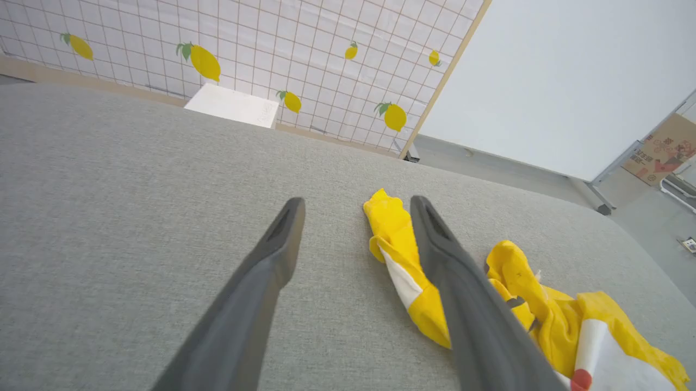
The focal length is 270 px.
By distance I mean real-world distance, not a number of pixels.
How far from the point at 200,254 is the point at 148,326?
0.182 ft

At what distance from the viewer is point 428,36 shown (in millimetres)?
725

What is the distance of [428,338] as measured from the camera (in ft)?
0.681

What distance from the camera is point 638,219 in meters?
1.338

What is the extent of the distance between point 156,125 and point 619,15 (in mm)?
1335

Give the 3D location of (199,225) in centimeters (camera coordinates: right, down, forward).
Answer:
(-12.2, 3.3, 21.5)

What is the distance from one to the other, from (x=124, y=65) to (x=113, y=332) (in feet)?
2.916

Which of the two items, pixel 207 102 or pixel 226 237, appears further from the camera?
pixel 207 102

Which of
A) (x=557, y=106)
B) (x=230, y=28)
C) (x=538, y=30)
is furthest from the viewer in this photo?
(x=557, y=106)

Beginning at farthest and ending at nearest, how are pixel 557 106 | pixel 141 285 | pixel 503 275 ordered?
pixel 557 106 → pixel 503 275 → pixel 141 285

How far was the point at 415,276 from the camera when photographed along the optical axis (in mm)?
197

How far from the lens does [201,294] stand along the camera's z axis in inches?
7.06

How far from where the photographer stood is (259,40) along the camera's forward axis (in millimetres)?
711

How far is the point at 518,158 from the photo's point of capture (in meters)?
1.271

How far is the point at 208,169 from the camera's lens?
10.30 inches

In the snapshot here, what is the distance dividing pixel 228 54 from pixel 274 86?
0.147m

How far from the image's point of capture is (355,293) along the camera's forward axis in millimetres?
215

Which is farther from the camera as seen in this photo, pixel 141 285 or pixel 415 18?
pixel 415 18

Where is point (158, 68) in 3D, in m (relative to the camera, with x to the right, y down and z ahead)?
(-0.551, -0.340, 0.748)

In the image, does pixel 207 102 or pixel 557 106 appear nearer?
pixel 207 102

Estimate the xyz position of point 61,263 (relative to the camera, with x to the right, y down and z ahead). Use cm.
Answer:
(-19.1, 5.3, 16.5)

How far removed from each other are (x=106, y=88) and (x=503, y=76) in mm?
1347

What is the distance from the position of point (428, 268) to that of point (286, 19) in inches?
30.52
